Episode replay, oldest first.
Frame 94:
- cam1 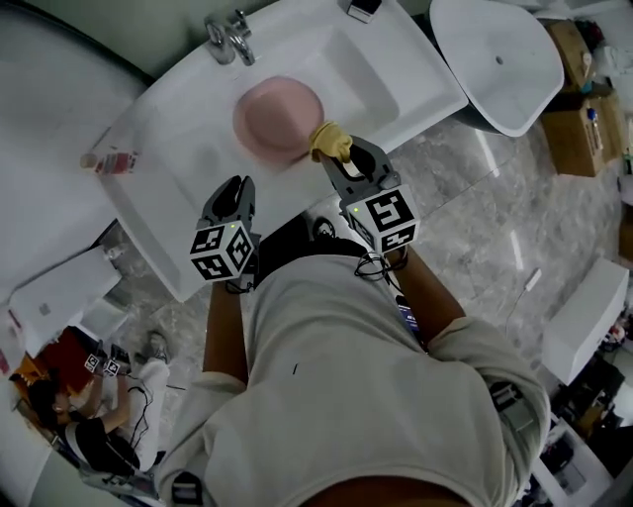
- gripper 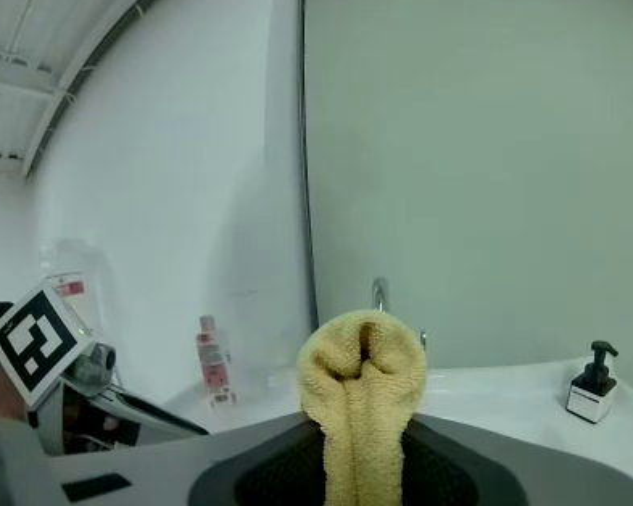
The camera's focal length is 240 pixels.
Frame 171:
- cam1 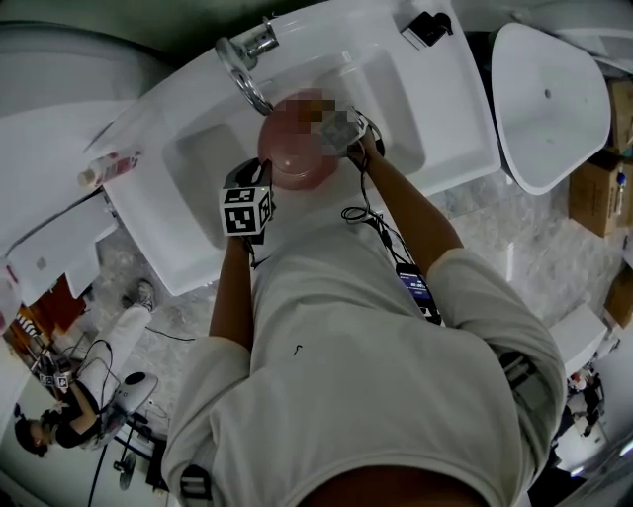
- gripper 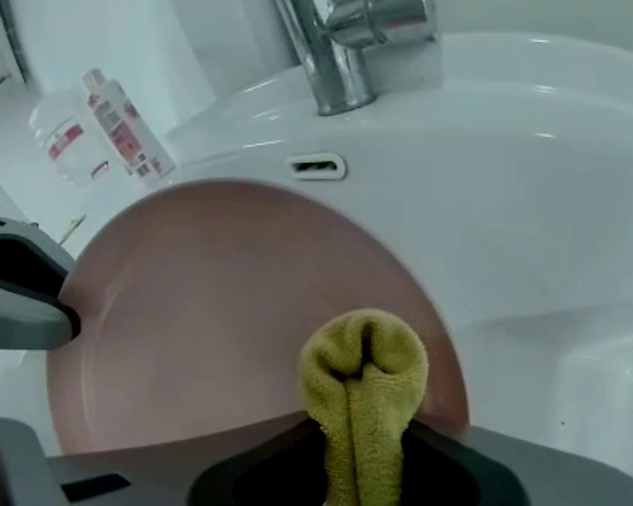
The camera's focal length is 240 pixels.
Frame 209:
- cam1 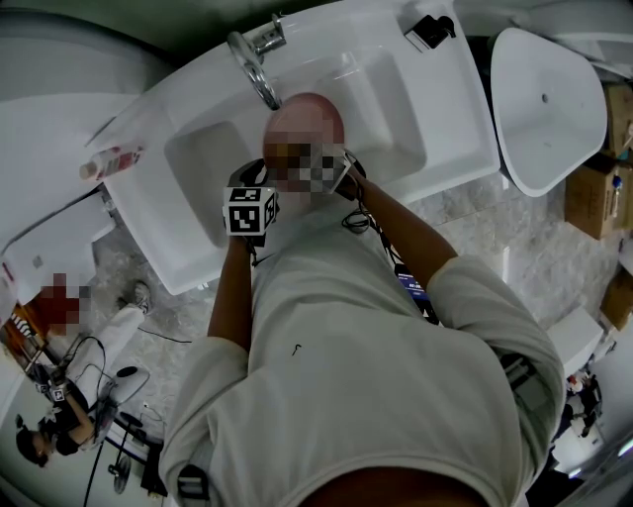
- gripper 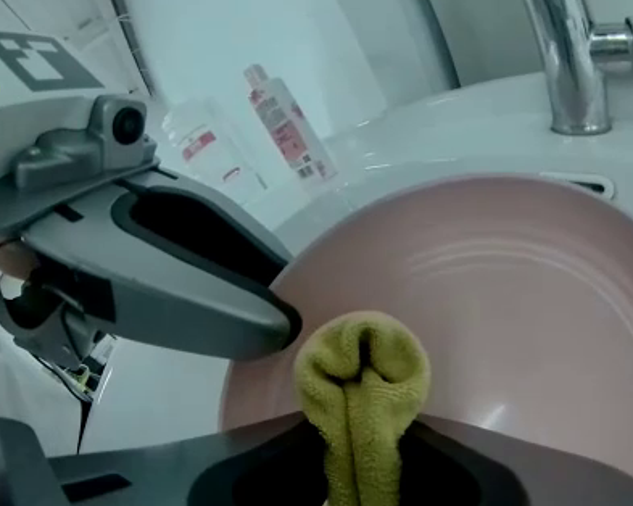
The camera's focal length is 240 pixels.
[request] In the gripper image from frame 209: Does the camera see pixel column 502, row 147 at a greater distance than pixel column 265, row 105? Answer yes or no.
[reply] No.
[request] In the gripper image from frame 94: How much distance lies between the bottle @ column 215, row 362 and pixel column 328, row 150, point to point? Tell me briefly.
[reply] Around 63.1cm, point to point.
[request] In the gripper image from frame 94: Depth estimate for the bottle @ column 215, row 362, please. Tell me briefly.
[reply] Estimated at 49.5cm.
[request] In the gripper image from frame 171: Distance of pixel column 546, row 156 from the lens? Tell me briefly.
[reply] About 8.0cm from the camera.
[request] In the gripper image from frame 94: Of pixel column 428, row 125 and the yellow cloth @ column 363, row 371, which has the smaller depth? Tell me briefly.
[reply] Closer: the yellow cloth @ column 363, row 371
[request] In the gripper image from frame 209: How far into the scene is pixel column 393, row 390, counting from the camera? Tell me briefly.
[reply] That's 6.4cm.
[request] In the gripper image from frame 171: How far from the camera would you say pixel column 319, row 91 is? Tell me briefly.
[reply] 17.6cm from the camera.
